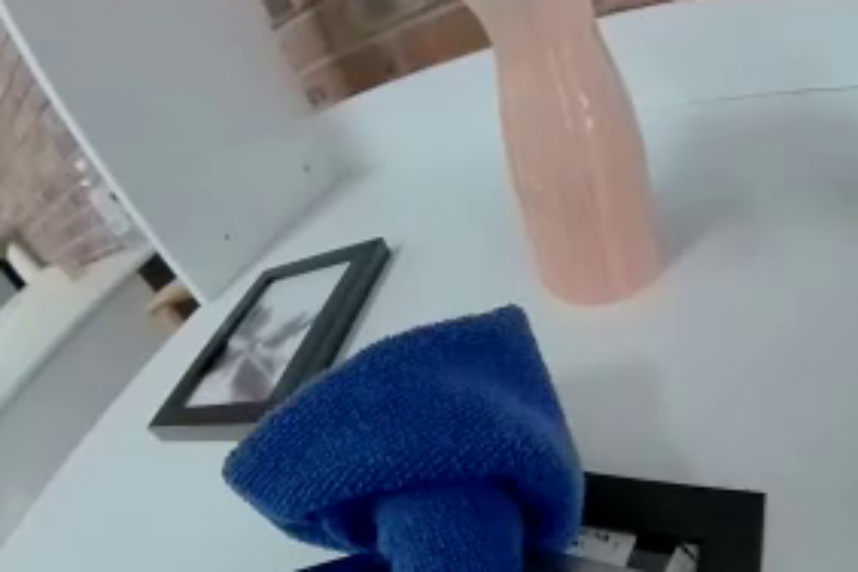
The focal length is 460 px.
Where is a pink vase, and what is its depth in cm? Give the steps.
Pixel: (576, 153)
Endpoints: (508, 153), (634, 119)
Apparent size = sqrt((634 - 508)^2 + (153 - 119)^2) = 131 px
True size: about 4.8 cm
Depth = focal length * true size / apparent size = 460 * 4.8 / 131 = 16.9 cm
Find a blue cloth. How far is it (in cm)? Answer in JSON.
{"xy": [427, 451], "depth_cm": 8.9}
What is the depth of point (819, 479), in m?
0.109
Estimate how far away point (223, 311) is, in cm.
35.3
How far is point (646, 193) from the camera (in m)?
0.171
